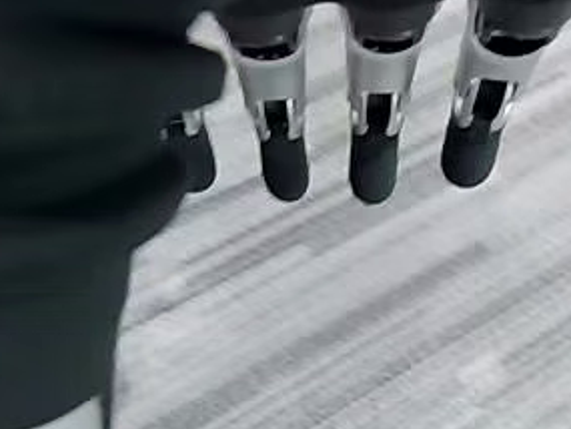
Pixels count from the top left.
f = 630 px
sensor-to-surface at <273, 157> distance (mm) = 194
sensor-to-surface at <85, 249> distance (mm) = 59
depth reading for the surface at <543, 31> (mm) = 115
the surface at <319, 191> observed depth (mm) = 702
